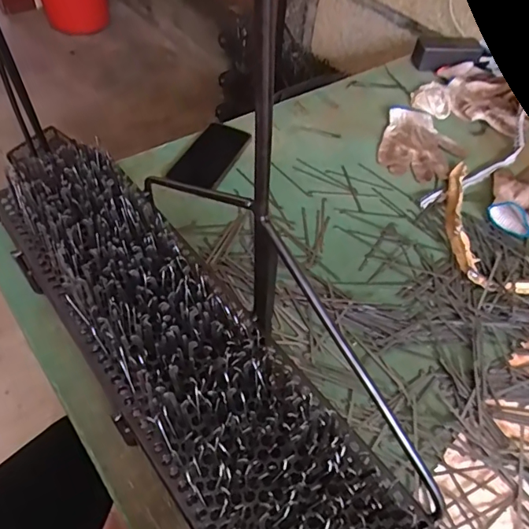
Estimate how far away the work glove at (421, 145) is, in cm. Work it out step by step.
Edge pixels: (383, 132), (463, 158)
Physical size: about 14.3 cm
Apparent size = sqrt((463 - 383)^2 + (158 - 132)^2) = 84 px
Focal length: about 470 px
Depth = focal length * physical size / apparent size = 470 * 14.3 / 84 = 80.0 cm
